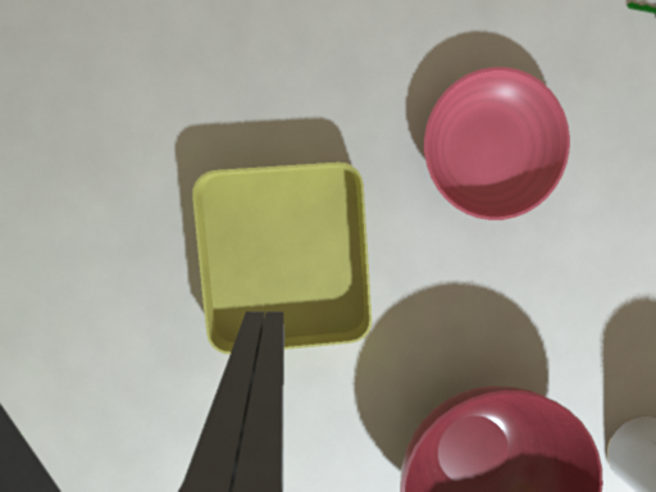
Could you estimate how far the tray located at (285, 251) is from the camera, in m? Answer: 0.404 m
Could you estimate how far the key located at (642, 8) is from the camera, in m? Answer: 0.409 m
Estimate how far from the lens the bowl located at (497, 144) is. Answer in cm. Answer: 41.0 cm
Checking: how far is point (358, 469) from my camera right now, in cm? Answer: 43.3 cm
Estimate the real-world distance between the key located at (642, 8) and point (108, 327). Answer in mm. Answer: 578 mm
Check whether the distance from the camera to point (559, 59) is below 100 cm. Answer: Yes
